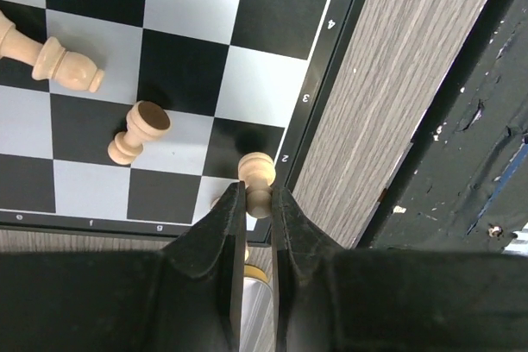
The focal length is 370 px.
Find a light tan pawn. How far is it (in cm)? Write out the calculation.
Position in the image: (147, 118)
Edges: (110, 158), (160, 108)
Span in the image = sqrt((160 - 110)^2 + (158 - 108)^2) = 71 px
Real span: about 2.9 cm
Depth = focal length * real span / span in the image = 370 * 2.9 / 71 = 15.1 cm
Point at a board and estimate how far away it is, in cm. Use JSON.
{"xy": [208, 23], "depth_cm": 13.5}
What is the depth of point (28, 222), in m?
0.17
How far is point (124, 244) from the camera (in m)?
0.21
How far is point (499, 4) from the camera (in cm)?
16.5
